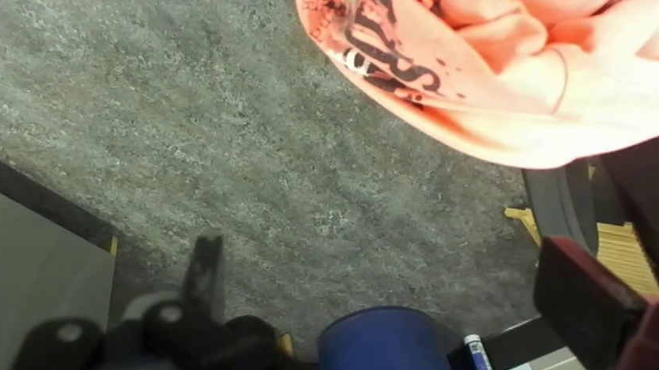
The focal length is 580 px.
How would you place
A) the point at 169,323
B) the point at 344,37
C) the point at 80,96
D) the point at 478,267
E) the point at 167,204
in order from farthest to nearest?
the point at 478,267
the point at 167,204
the point at 80,96
the point at 344,37
the point at 169,323

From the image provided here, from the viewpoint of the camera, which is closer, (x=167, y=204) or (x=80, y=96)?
(x=80, y=96)

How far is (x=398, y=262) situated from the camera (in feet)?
6.653

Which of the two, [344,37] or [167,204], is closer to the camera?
[344,37]

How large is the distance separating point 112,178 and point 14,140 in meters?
0.284

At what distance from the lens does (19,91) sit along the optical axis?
4.574 ft

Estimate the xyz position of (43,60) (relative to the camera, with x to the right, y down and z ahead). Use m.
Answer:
(-0.695, -0.305, 1.341)

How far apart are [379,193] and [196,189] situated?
55.3cm

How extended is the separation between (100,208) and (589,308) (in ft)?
5.771

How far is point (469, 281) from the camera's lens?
7.039 ft

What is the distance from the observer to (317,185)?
173.4cm

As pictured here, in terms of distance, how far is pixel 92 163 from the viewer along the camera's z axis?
159.3 cm

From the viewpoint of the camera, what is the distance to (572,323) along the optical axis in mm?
147

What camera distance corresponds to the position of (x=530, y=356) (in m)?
2.282

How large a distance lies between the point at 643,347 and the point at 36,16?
142.2cm

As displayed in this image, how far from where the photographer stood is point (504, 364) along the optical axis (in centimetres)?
231.9

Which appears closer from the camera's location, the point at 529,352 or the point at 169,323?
the point at 169,323

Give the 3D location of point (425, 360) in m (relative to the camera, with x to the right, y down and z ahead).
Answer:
(0.344, 0.640, 2.169)

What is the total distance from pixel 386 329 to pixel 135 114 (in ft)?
4.079

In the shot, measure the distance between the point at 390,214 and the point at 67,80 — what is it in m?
1.025

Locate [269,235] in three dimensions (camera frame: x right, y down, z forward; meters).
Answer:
(-0.199, 0.165, 1.883)

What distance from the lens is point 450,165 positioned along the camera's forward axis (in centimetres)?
171.6

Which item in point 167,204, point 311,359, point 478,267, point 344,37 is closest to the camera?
point 344,37
